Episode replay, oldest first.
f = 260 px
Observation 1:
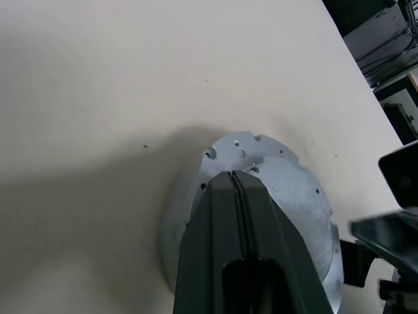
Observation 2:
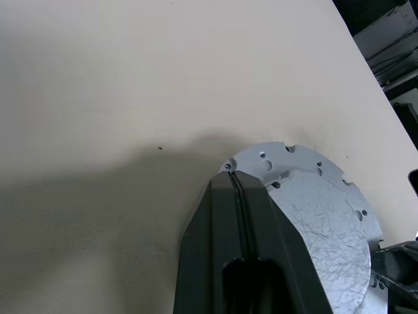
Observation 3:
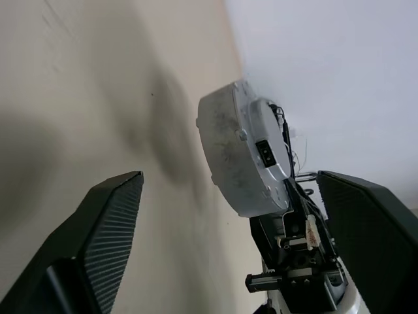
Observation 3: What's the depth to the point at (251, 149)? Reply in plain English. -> Roughly 0.129 metres from the viewpoint.
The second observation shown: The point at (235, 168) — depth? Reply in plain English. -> 0.106 metres or so.
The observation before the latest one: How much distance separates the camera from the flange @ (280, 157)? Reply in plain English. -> I'd say 0.114 metres.
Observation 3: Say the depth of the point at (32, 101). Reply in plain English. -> About 0.098 metres from the camera.
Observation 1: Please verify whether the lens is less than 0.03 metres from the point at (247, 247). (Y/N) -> N
